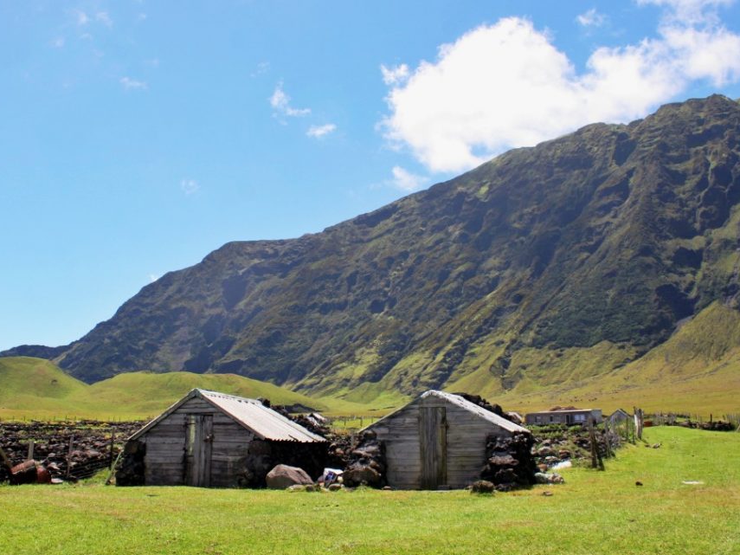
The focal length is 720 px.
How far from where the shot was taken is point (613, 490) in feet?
93.5

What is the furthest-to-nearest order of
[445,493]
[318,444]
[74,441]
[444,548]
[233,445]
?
[74,441] → [318,444] → [233,445] → [445,493] → [444,548]

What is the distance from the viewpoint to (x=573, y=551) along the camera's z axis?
16.7 metres

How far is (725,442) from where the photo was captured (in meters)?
53.1

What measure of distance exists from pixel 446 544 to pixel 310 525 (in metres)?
4.84

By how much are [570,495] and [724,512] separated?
6691mm

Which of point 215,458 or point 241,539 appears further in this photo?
point 215,458

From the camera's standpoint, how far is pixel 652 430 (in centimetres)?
7562

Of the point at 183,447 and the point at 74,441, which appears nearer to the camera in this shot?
the point at 183,447

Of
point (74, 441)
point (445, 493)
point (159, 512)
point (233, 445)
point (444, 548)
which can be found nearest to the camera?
point (444, 548)

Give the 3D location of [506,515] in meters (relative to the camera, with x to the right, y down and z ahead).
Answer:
(4.25, 7.42, 22.61)

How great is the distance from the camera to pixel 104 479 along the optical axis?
40.9 metres

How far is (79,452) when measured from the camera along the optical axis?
43.3 metres

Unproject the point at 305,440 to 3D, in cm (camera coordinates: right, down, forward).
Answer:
(-379, 961, 4243)

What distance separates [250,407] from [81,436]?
26.5 m

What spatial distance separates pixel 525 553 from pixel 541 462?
2770 cm

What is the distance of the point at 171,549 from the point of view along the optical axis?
58.0ft

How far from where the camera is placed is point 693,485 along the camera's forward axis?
29.2 m

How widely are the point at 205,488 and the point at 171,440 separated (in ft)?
15.0

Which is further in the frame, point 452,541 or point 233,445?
point 233,445

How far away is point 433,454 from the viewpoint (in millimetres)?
35264

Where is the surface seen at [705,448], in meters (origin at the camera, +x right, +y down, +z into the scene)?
(22.33, 11.44, 48.77)

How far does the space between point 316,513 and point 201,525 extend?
4.39 meters
